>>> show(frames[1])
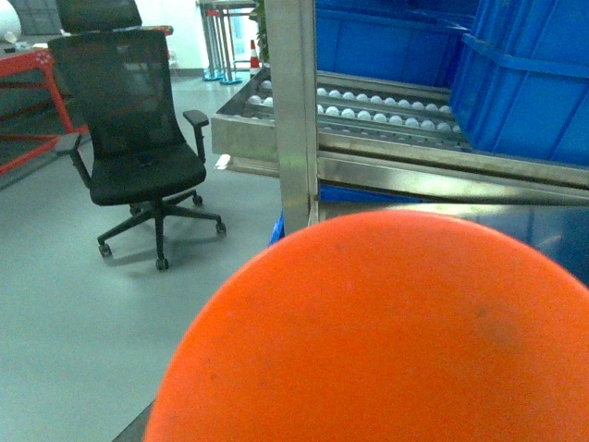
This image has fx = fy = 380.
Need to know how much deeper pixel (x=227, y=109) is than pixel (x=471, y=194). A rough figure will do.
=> 107 millimetres.
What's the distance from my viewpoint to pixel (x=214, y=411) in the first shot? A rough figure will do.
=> 67 millimetres.
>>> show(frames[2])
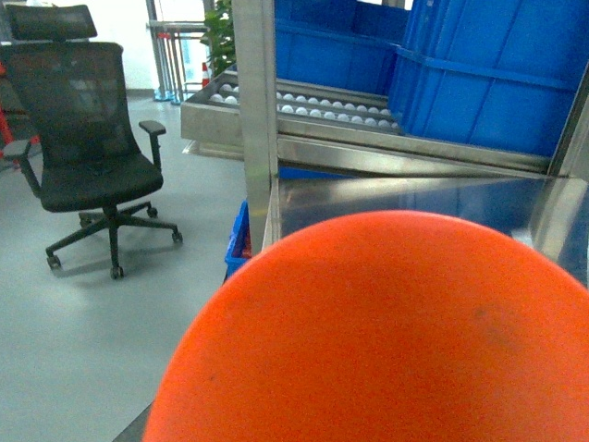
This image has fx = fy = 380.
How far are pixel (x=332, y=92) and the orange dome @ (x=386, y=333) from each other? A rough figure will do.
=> 1160 millimetres.
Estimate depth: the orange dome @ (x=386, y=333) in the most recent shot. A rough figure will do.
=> 73 millimetres.
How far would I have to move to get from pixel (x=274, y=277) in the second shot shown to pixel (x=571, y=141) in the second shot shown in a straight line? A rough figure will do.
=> 844 millimetres.
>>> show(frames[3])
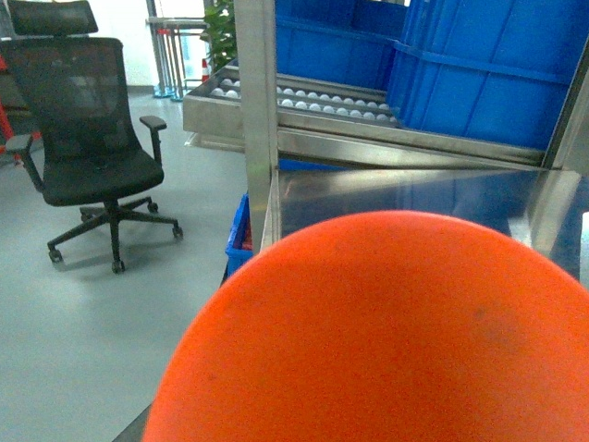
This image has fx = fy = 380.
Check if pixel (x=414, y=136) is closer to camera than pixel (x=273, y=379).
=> Nope.
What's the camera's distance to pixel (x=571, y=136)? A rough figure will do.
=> 721 millimetres.
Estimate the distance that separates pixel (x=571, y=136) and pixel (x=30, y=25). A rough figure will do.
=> 2005 millimetres.
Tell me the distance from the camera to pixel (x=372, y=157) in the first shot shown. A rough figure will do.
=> 660 millimetres.
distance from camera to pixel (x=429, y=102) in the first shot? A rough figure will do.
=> 1002 millimetres.
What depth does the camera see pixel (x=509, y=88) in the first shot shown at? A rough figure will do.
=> 613 millimetres.
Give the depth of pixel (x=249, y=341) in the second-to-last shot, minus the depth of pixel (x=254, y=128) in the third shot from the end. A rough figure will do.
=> -577 millimetres.
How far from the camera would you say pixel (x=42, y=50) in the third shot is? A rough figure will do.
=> 1644 millimetres.
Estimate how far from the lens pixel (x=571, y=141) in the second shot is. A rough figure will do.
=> 705 millimetres.
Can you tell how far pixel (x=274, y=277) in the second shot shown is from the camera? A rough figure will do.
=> 79 millimetres.
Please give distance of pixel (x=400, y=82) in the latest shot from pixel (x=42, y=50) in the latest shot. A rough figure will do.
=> 1591 millimetres.
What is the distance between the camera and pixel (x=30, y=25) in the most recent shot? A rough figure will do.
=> 1609 millimetres.
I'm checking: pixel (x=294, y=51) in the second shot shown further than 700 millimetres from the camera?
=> Yep.
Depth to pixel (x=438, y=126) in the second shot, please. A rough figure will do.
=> 798 millimetres.
